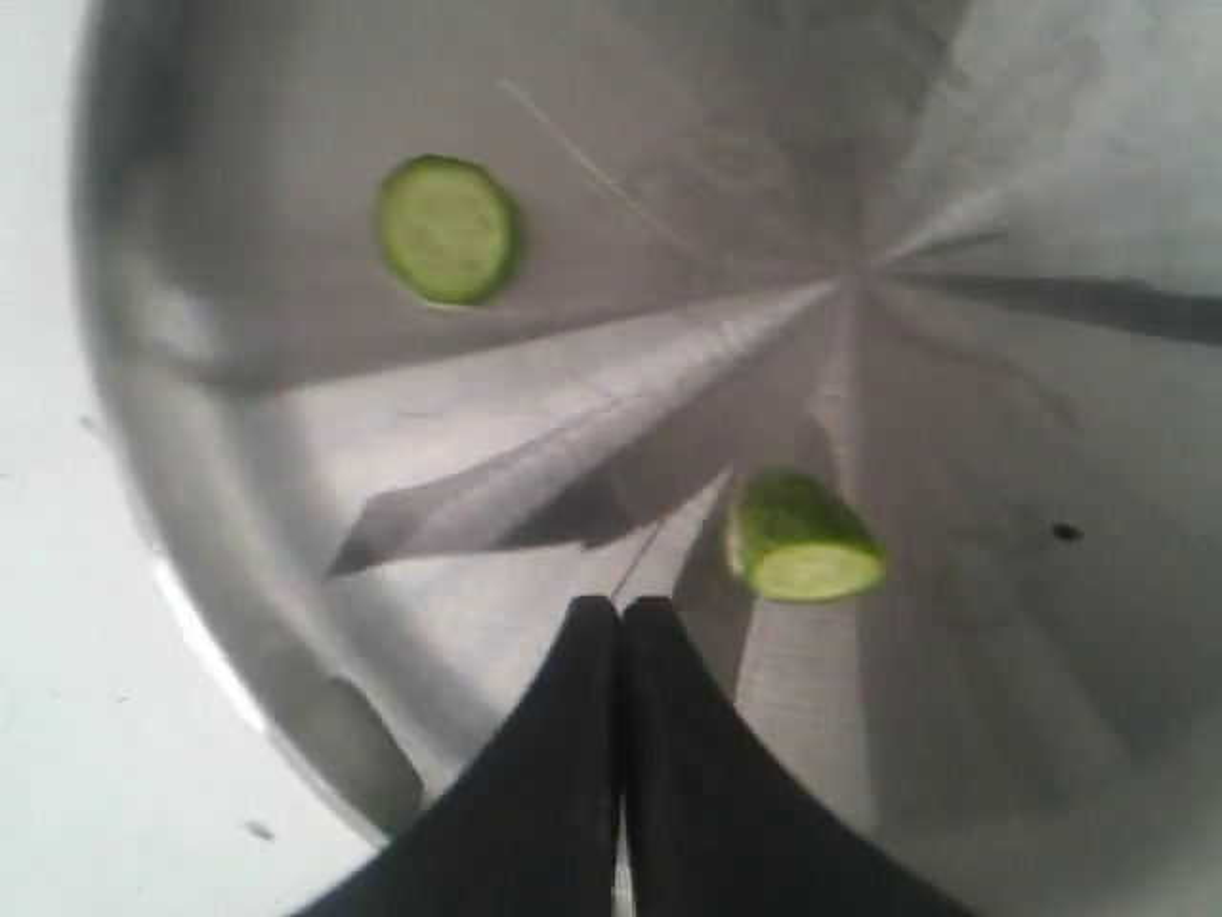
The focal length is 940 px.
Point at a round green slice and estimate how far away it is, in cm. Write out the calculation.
Pixel: (447, 220)
Edges: (447, 159), (447, 302)
Apparent size = 302 - 159 = 143 px
True size: about 2.4 cm
Distance from the camera = focal length * true size / apparent size = 940 * 2.4 / 143 = 15.8 cm
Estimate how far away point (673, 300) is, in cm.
16.9
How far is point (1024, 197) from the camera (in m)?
0.17
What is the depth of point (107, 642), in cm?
17.0
